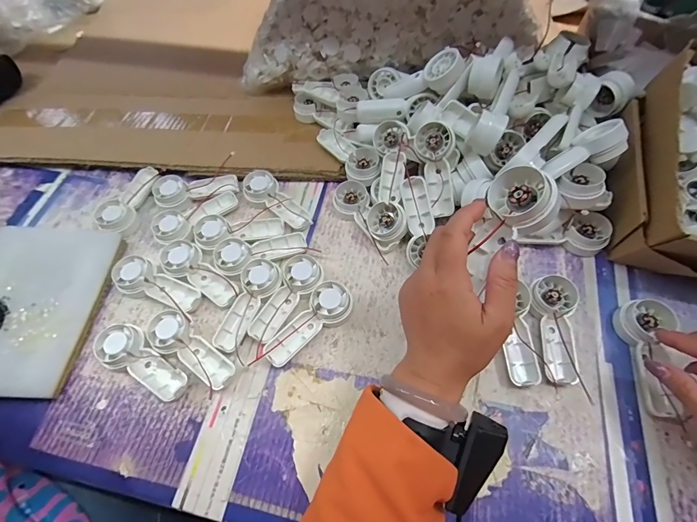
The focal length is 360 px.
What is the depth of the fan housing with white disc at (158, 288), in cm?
41.9
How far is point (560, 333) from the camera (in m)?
0.360
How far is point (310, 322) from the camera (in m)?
0.383
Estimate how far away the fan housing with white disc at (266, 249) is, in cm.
44.3
